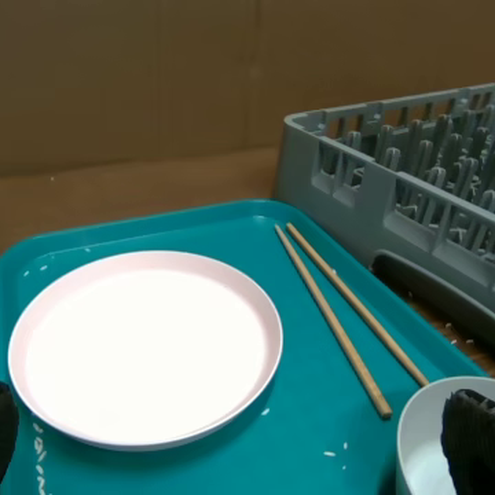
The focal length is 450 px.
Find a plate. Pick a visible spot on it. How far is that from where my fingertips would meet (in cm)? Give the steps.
Where the fingertips would meet: at (227, 407), depth ≈ 9.5 cm
Plate: at (146, 345), depth ≈ 32.3 cm
Ahead = object depth − fingertip depth = 32.3 − 9.5 = 22.8 cm
Right of the fingertips ≈ -6.1 cm
Down from the fingertips ≈ 3.6 cm
Distance = √(ahead² + right² + down²) = √(22.8² + (-6.1)² + 3.6²) = 23.9 cm
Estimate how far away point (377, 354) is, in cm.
33.3
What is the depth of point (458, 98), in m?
0.637
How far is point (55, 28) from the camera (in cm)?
49.8
